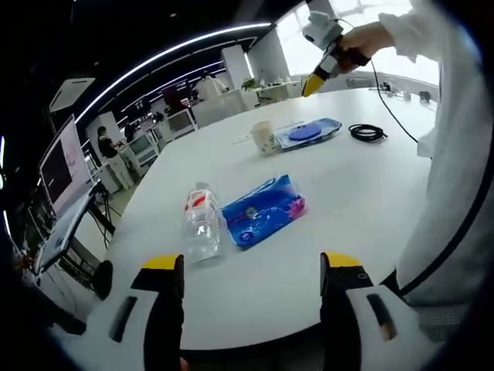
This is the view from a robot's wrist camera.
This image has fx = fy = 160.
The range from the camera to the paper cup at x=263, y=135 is 0.41 m.
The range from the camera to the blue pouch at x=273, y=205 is 0.27 m.
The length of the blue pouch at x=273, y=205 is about 0.13 m.
